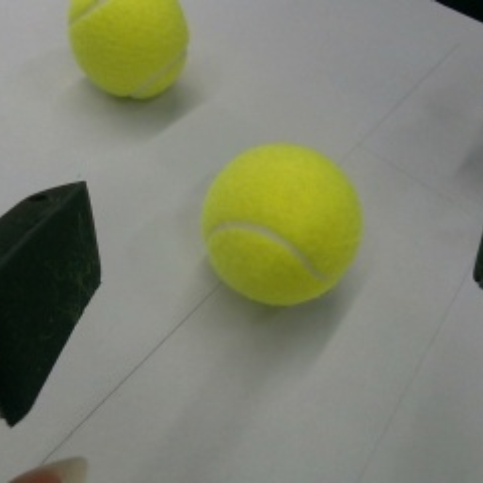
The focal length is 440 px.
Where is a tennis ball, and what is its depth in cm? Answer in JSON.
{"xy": [282, 224], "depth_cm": 15.2}
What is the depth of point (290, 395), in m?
0.173
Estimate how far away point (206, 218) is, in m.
0.173
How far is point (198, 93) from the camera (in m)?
0.278
